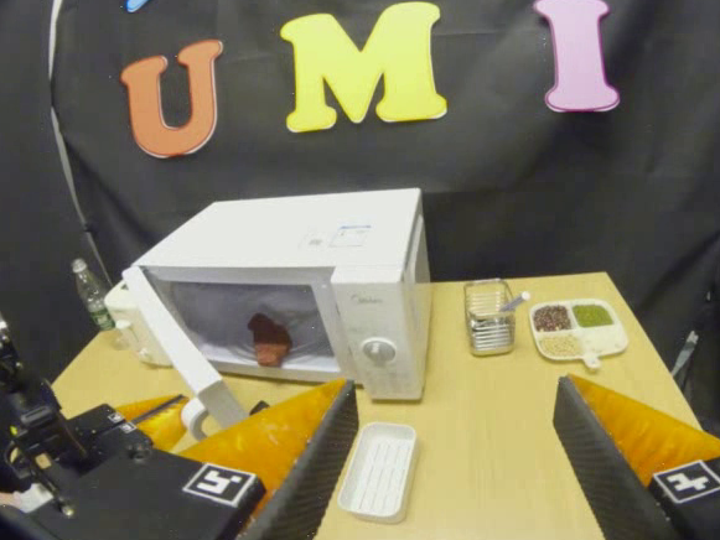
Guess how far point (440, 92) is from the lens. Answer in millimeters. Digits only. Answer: 739
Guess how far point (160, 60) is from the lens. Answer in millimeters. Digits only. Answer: 773
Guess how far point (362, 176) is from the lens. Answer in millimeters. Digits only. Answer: 873
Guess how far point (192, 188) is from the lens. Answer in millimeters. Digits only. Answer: 951
